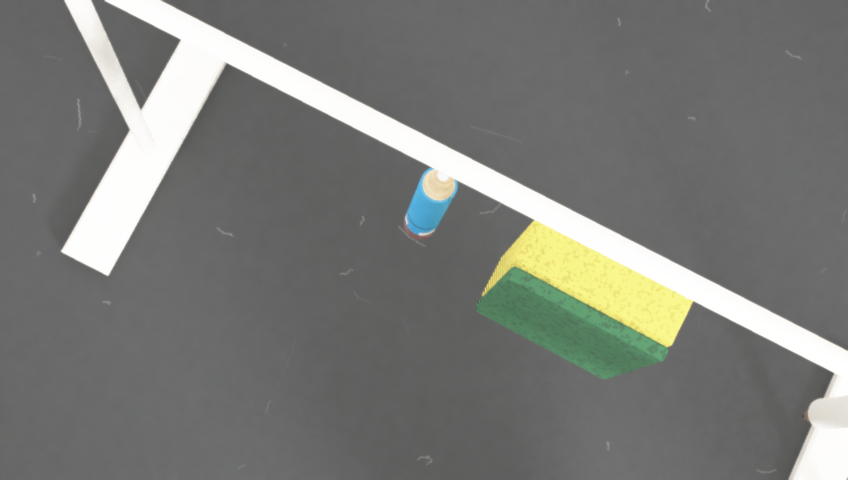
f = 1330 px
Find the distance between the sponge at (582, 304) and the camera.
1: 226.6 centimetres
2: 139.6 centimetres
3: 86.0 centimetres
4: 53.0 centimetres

4: 53.0 centimetres

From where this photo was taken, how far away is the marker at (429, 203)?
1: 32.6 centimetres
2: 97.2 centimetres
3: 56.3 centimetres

3: 56.3 centimetres

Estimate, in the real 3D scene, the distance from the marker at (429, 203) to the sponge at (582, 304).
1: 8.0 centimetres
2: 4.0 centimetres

1: 8.0 centimetres

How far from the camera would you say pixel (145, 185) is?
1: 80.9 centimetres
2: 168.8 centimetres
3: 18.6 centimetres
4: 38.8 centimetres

1: 80.9 centimetres

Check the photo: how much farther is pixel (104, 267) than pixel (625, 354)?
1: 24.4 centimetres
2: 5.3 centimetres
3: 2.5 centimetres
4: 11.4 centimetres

1: 24.4 centimetres

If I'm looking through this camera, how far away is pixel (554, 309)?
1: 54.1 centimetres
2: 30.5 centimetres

1: 54.1 centimetres

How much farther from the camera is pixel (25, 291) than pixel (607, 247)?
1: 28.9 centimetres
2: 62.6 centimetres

1: 28.9 centimetres

